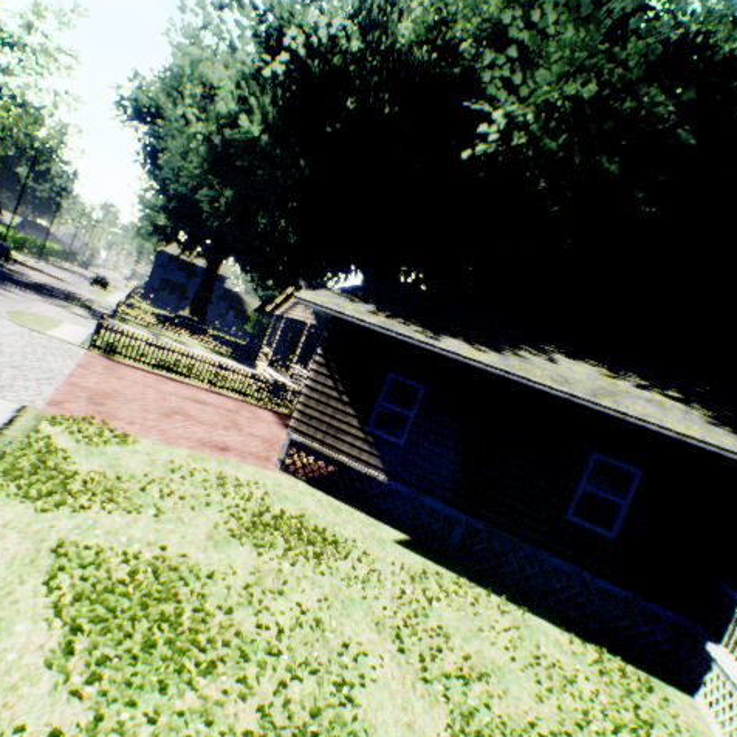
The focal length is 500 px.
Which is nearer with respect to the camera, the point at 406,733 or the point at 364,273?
the point at 406,733

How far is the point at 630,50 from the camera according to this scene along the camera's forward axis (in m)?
10.7

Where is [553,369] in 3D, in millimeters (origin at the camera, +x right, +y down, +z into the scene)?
(4237, 38, 11601)

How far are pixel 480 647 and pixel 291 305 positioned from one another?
2529 cm

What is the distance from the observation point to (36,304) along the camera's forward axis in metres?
26.3

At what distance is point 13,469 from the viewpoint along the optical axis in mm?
7371

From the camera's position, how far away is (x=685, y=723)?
810cm

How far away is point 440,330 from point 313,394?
12.2ft

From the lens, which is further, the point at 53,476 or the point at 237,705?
the point at 53,476

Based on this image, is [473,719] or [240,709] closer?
[240,709]

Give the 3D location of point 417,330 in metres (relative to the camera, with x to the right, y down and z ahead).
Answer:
(1.14, -0.89, 11.90)

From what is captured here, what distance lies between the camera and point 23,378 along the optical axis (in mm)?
12253

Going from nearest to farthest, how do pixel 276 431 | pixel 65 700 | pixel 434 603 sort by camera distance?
pixel 65 700
pixel 434 603
pixel 276 431

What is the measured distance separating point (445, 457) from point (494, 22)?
1565cm

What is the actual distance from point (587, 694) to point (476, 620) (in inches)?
76.3

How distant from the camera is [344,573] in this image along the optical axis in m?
8.53

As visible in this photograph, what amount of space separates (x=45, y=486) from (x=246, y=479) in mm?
4691

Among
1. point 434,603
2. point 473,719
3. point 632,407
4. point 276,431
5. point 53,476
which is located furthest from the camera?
point 276,431

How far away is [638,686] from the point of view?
8.59 metres

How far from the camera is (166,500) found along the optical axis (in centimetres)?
858

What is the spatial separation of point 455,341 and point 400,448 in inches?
117

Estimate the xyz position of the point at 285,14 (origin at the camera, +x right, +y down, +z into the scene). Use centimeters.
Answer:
(-249, -1048, 1487)

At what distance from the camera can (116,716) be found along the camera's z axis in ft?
13.3
